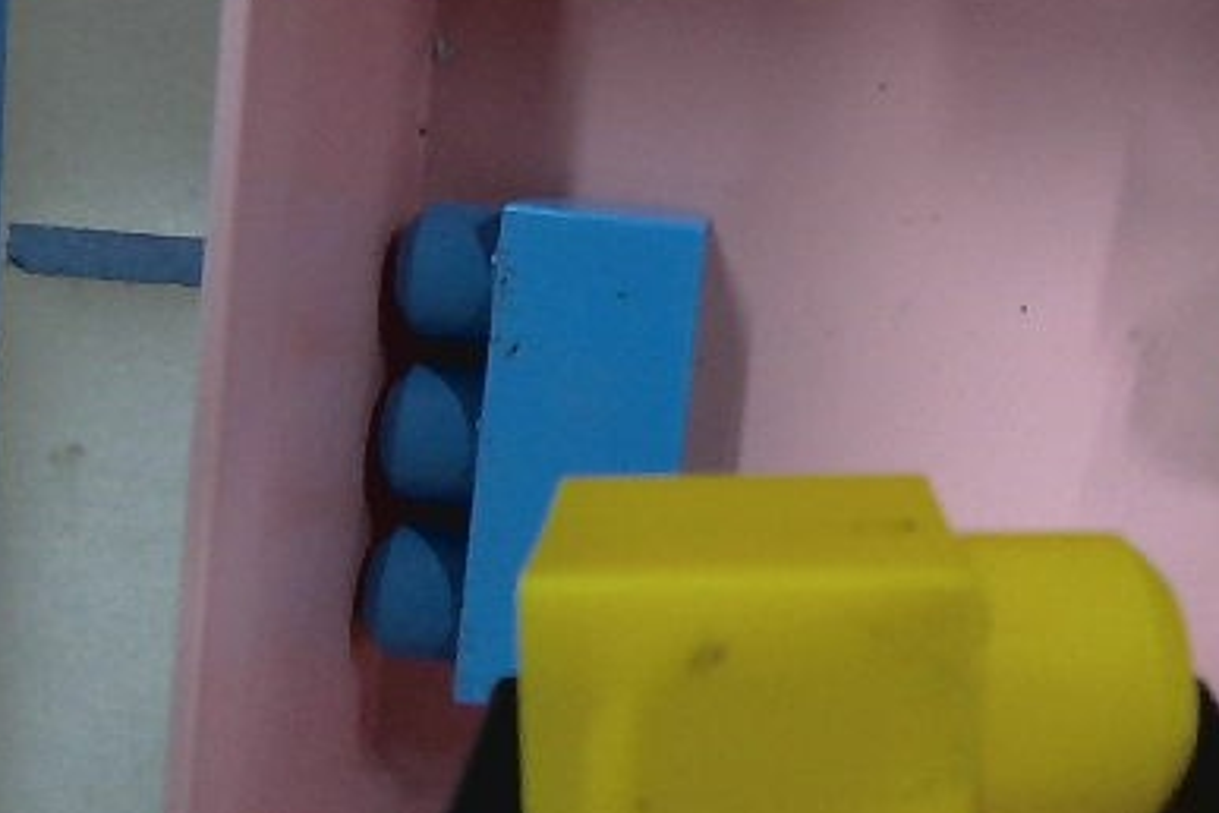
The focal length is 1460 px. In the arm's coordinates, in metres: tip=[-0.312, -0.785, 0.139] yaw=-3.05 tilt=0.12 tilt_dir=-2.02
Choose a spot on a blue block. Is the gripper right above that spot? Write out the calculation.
Blue block: pixel (600, 285)
Where the gripper would land: (865, 735)
Gap right in the image: about -0.033 m
Gap up in the image: about 0.043 m
Image right, in the arm's axes = (cos(yaw), sin(yaw)) = (cos(-3.05), sin(-3.05)) = (-0.996, -0.091)
Image up, in the arm's axes = (-sin(yaw), cos(yaw)) = (0.091, -0.996)
Move = gap right * image right + gap up * image up = -0.033 * (-0.996, -0.091) + 0.043 * (0.091, -0.996) = (0.037, -0.040) m
Goal = tip + move = (-0.312, -0.785) + (0.037, -0.040) = (-0.275, -0.825) m
Distance to move = sqrt(0.037^2 + (-0.040)^2) = 0.054 m
Lined up (within 0.02 m)? 0.054 >= 0.02, so no
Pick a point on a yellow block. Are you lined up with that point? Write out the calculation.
Yellow block: pixel (748, 647)
Where the gripper would land: (865, 735)
Gap right in the image: about -0.014 m
Gap up in the image: about 0.023 m
Image right, in the arm's axes = (cos(yaw), sin(yaw)) = (cos(-3.05), sin(-3.05)) = (-0.996, -0.091)
Image up, in the arm's axes = (-sin(yaw), cos(yaw)) = (0.091, -0.996)
Move = gap right * image right + gap up * image up = -0.014 * (-0.996, -0.091) + 0.023 * (0.091, -0.996) = (0.016, -0.022) m
Goal = tip + move = (-0.312, -0.785) + (0.016, -0.022) = (-0.296, -0.807) m
Distance to move = sqrt(0.016^2 + (-0.022)^2) = 0.027 m
Lined up (within 0.02 m)? 0.027 >= 0.02, so no
